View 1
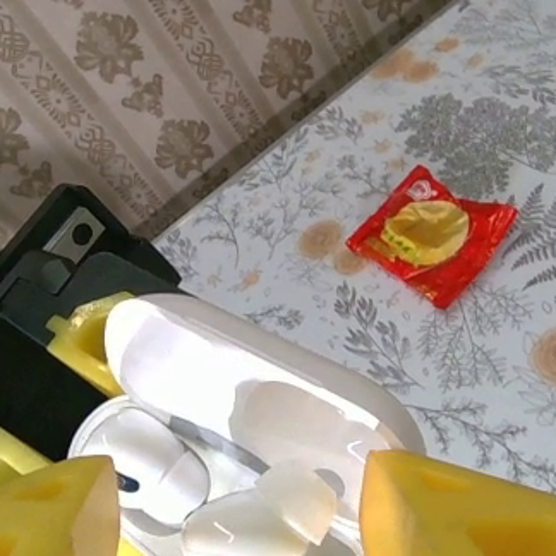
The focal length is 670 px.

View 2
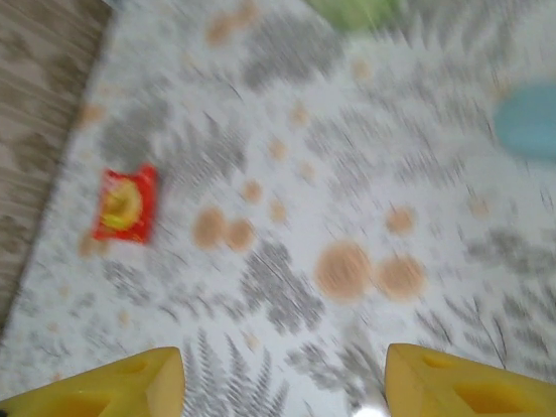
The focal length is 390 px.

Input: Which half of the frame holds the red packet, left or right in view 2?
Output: left
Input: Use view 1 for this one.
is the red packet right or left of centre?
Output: right
